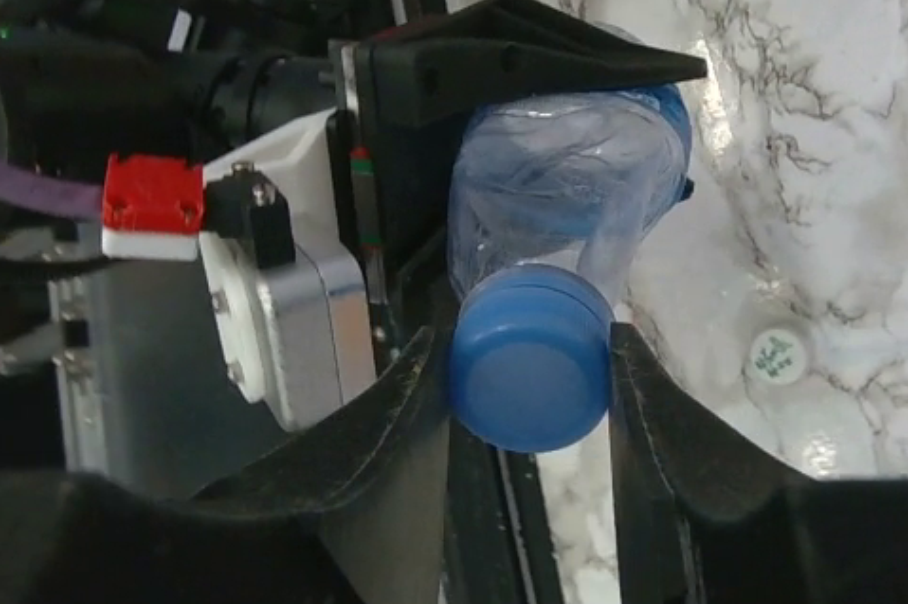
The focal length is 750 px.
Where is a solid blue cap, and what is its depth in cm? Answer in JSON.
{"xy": [531, 349], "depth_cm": 13.3}
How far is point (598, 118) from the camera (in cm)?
22.7
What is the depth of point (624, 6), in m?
0.442
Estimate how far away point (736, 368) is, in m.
0.401
